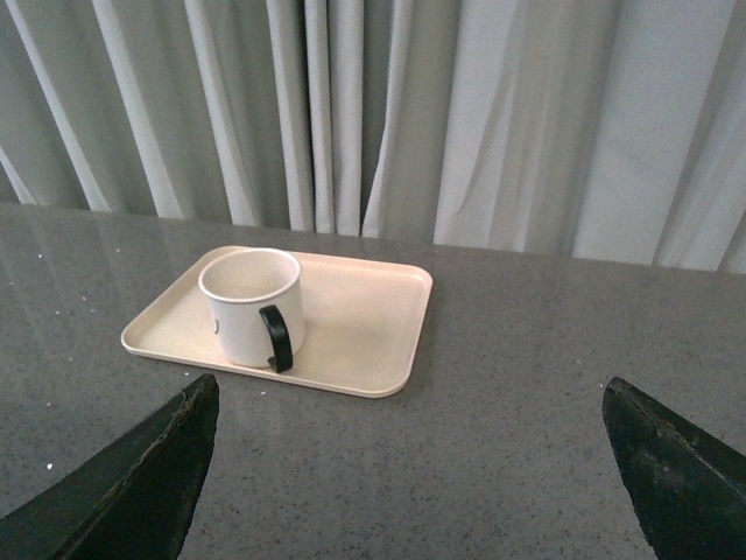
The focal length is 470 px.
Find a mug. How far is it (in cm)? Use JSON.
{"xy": [250, 286], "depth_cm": 48.2}
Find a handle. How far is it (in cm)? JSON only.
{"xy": [281, 362], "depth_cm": 40.7}
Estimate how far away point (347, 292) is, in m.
0.564
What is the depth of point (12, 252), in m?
0.659
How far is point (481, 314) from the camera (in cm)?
52.6
